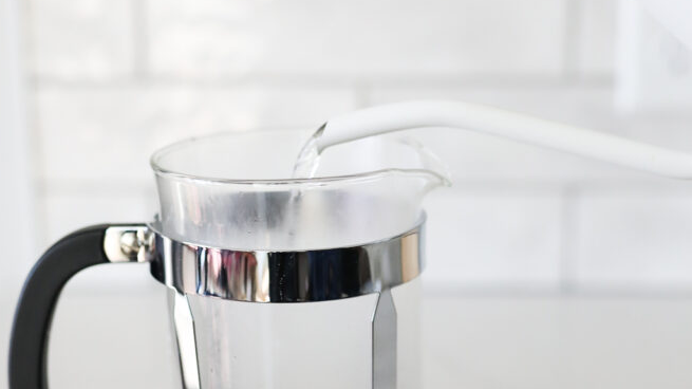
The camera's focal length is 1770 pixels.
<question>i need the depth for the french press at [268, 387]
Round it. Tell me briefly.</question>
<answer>The z-distance from the camera to the french press at [268, 387] is 63 cm.</answer>
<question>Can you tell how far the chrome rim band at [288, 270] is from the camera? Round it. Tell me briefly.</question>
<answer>The distance between the lens and the chrome rim band at [288, 270] is 61 cm.</answer>
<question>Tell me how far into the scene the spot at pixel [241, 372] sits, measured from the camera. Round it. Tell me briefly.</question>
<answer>Along the camera's viewing axis, the spot at pixel [241, 372] is 63 cm out.</answer>
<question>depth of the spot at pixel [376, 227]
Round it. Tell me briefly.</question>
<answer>From where the picture was taken, the spot at pixel [376, 227] is about 64 cm away.</answer>
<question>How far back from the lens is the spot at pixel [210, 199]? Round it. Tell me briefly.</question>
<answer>Relative to the camera, the spot at pixel [210, 199] sits at a depth of 62 cm.</answer>
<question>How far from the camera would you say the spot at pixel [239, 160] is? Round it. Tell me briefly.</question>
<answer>The spot at pixel [239, 160] lies at roughly 68 cm from the camera.</answer>
